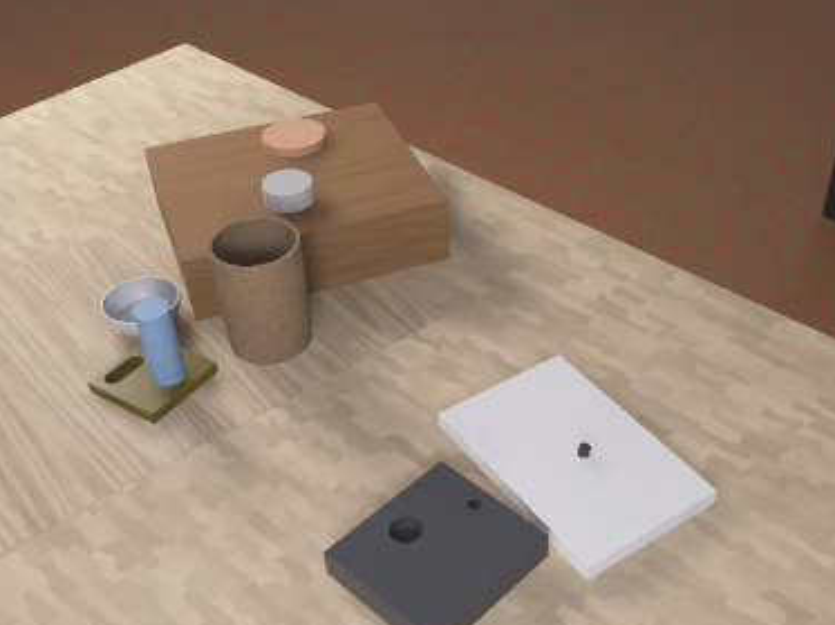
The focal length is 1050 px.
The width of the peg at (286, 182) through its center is 37 mm.
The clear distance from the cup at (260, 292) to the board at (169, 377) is 18 mm.
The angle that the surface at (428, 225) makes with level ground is 90°.
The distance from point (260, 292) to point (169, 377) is 84 mm.
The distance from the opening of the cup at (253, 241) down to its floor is 79 mm.
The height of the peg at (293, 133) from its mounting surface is 7 mm.
